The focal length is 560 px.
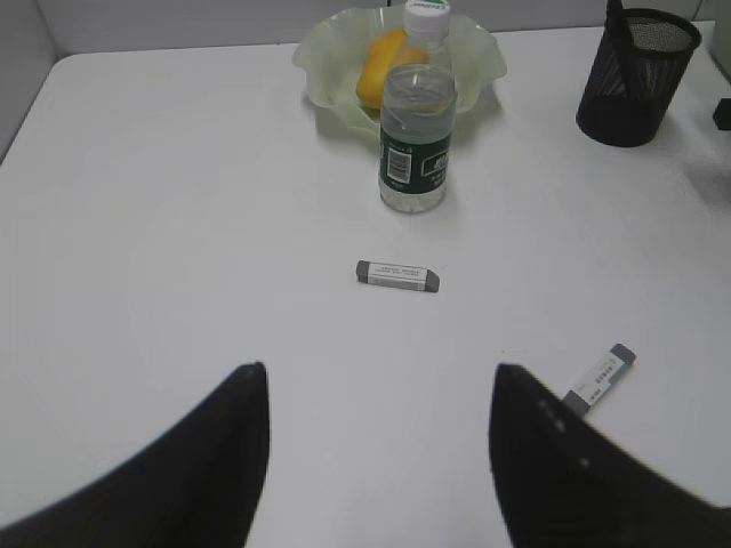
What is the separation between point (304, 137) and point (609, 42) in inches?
11.49

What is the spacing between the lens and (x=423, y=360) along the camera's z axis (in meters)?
0.40

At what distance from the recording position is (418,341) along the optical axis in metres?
0.40

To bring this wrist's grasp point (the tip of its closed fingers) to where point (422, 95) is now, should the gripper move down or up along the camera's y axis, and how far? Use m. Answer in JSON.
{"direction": "up", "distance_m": 0.150}

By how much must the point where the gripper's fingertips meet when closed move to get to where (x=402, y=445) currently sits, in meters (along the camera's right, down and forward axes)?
(0.020, 0.086, 0.234)

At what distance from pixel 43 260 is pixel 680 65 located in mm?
557

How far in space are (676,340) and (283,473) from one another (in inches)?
11.31

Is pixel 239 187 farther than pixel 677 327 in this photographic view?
Yes

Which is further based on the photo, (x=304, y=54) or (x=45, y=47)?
(x=45, y=47)

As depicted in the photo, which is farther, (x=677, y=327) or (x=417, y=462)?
(x=677, y=327)

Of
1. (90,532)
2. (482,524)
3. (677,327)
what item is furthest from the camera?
(677,327)

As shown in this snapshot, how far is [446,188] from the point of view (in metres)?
0.51

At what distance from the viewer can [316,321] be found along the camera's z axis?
1.368 ft

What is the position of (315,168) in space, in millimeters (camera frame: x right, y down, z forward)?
(-47, -80, 532)

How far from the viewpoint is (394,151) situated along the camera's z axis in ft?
1.46

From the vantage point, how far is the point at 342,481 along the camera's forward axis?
0.34m

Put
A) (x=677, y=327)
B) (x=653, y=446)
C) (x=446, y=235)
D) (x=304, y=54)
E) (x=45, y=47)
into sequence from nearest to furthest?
1. (x=653, y=446)
2. (x=677, y=327)
3. (x=446, y=235)
4. (x=304, y=54)
5. (x=45, y=47)

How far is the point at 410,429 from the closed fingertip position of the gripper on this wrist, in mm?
255

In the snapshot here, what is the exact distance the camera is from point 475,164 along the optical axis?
53.4 cm

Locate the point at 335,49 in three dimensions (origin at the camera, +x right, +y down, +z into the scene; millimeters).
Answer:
(-33, -219, 606)

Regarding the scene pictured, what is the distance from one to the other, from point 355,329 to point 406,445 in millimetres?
93

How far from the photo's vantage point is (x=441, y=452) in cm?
35.1

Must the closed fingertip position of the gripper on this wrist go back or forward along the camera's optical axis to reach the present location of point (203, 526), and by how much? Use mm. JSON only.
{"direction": "back", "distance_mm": 39}

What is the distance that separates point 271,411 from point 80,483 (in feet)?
0.39

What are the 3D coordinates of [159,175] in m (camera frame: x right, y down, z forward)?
(-0.192, -0.072, 0.526)

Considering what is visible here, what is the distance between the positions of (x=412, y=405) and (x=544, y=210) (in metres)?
0.22

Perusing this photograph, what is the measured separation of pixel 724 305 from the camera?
1.393ft
